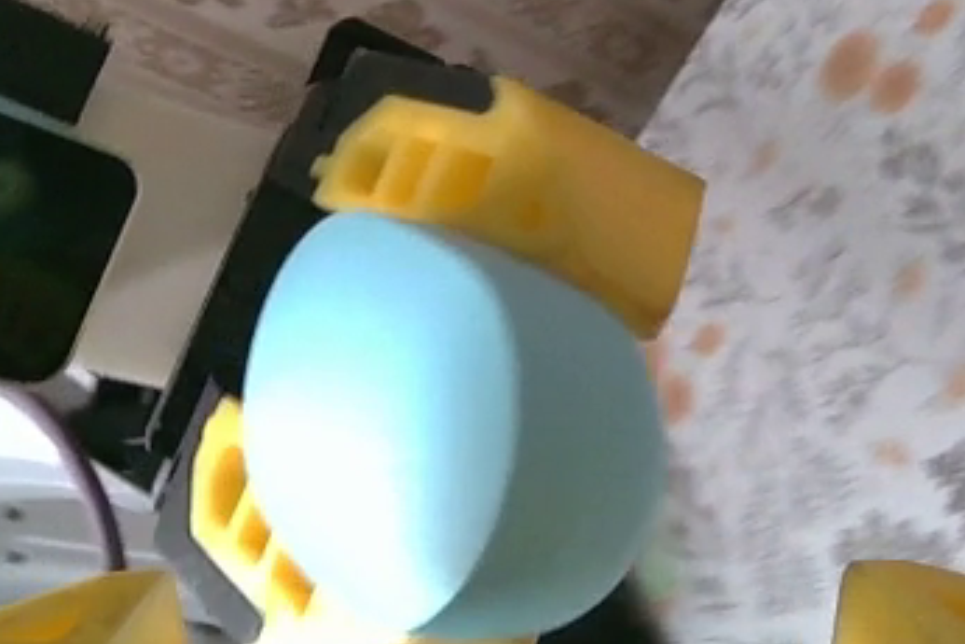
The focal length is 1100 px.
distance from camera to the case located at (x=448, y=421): 103 millimeters
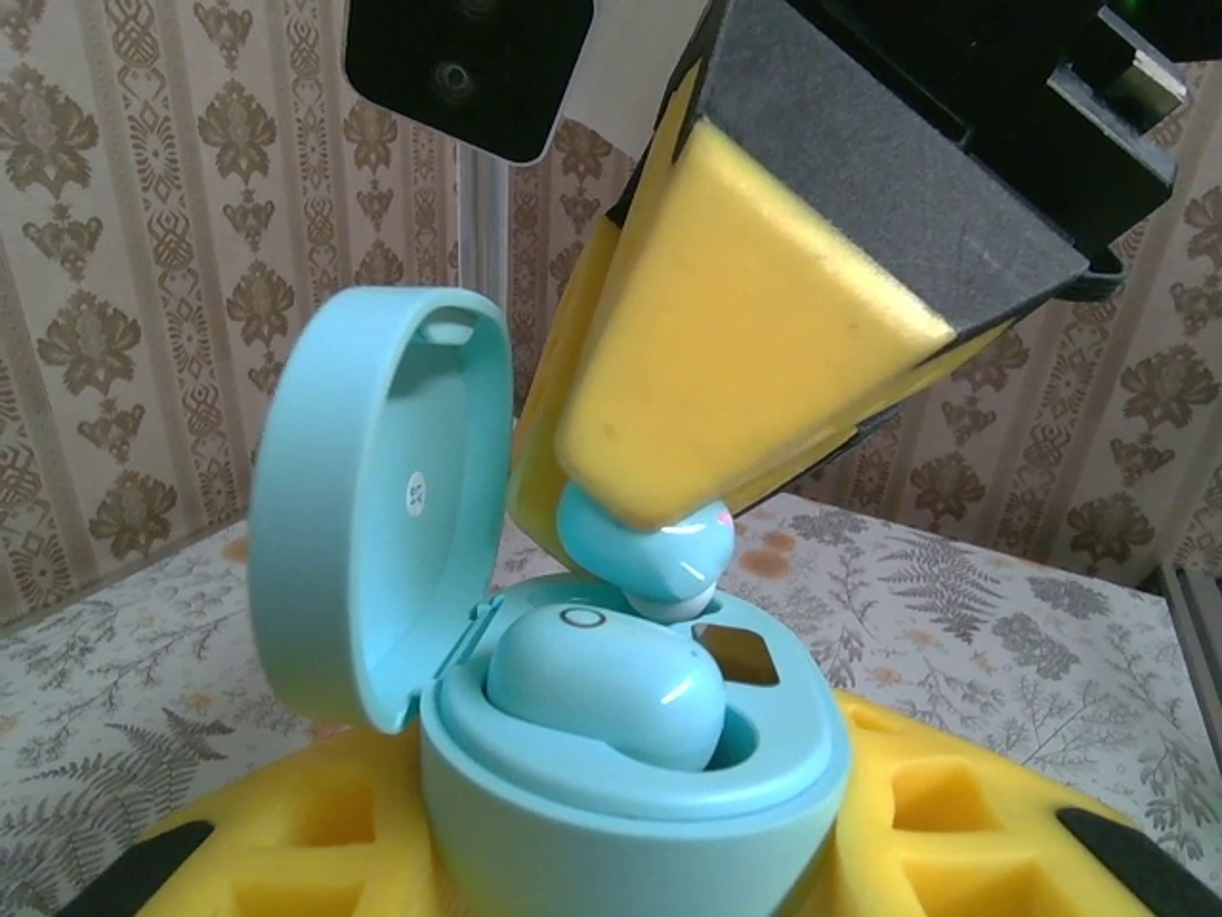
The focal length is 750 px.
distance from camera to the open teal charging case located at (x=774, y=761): 57 millimeters
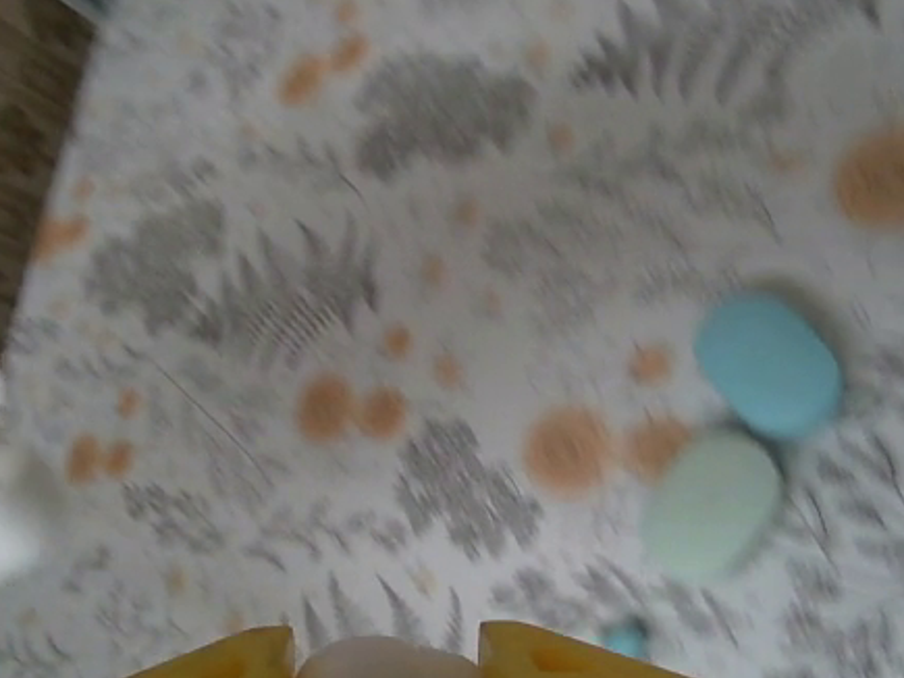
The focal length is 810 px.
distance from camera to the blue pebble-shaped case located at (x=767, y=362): 305 millimeters
